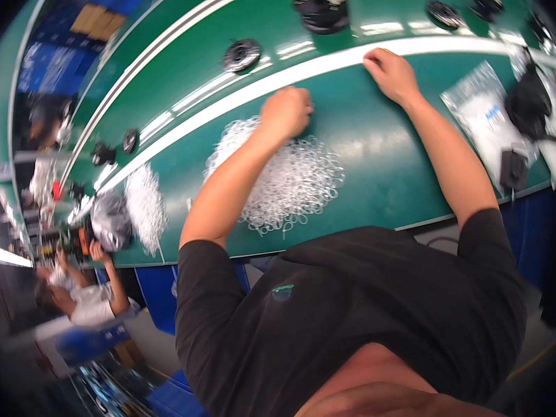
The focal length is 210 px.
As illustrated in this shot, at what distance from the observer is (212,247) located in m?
0.325

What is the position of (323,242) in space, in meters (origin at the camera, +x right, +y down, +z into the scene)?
(0.085, 0.064, 0.392)

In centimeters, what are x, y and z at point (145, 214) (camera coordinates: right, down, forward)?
(-43.4, 1.8, 60.2)

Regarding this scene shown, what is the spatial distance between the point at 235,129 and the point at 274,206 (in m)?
0.197

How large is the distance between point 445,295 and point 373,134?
307mm

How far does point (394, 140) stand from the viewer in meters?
0.347

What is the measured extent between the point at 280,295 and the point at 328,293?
0.197ft

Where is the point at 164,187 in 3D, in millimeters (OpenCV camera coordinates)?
(-350, -64, 588)

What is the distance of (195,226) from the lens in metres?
0.326

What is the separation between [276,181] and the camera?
415 millimetres

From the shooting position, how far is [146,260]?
2.194 feet

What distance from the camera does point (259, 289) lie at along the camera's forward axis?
28.7cm

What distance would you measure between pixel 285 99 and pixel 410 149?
250mm

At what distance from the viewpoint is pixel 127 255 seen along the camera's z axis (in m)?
0.724

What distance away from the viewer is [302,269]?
0.312 metres

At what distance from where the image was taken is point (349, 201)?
0.392m
